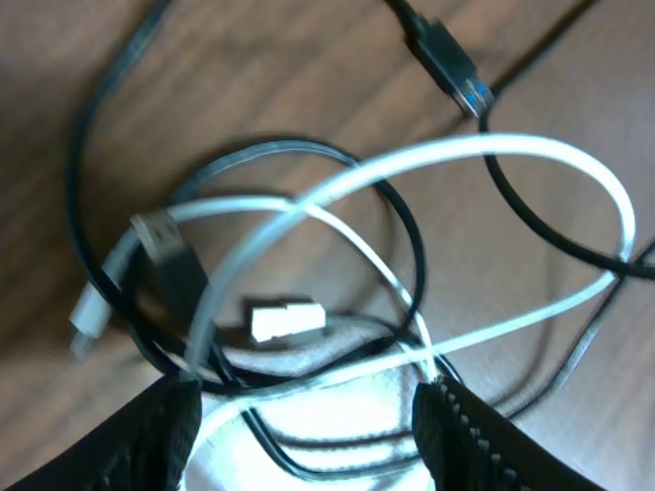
- I want the one farther from the camera, the surface at 138,100 or the surface at 569,448.
= surface at 569,448
- What's the depth to the surface at 468,109 in cm? No need to be exact. Digits only.
= 19
- Work out how far the surface at 21,349 is from the camera's viewpoint. [cm] No need to be exact. Digits only.
= 13
- camera to the surface at 81,265 distance pls
[cm] No need to be exact. Digits only.
= 13
